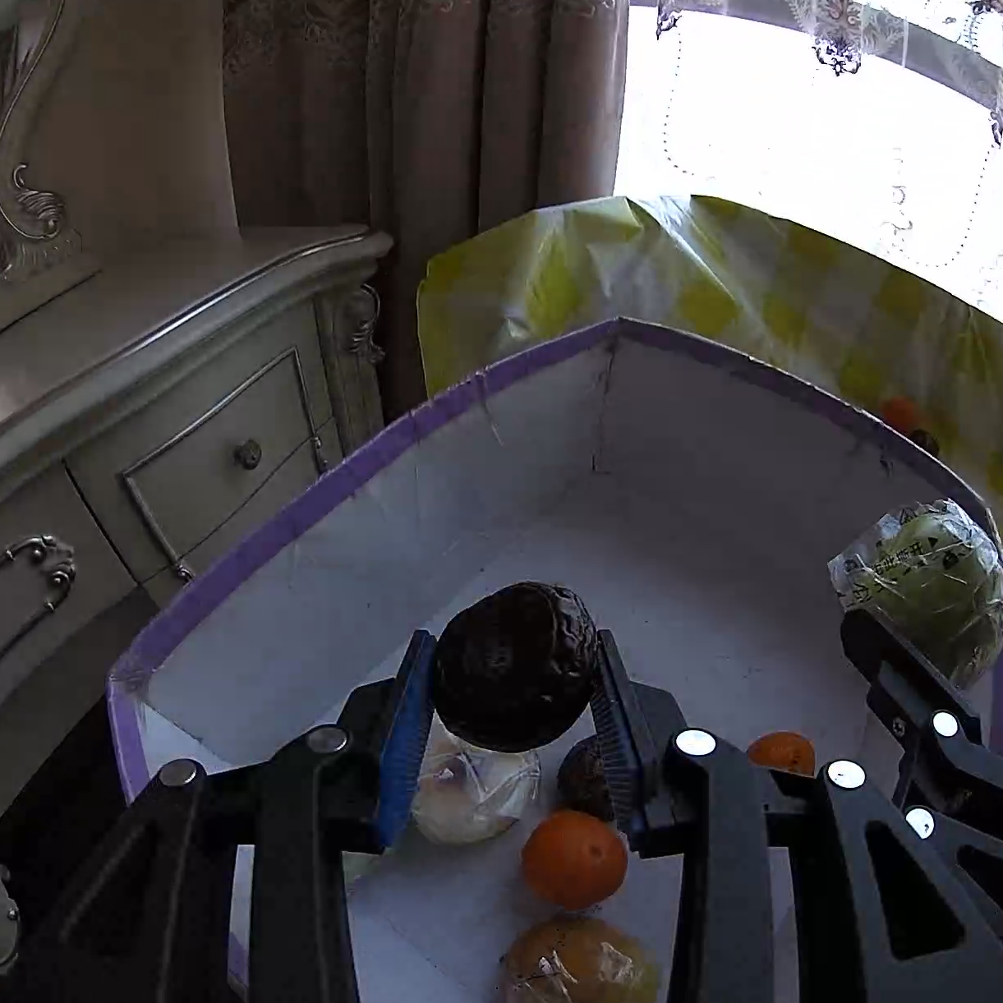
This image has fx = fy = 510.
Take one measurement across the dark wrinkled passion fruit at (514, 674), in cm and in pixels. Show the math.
Physical size ≈ 3.9 cm
Edge pixels: (505, 752), (525, 582)
Apparent size = sqrt((525 - 505)^2 + (752 - 582)^2) = 171 px
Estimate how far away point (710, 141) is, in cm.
43.6
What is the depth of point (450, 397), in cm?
21.3
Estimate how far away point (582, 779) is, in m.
0.189
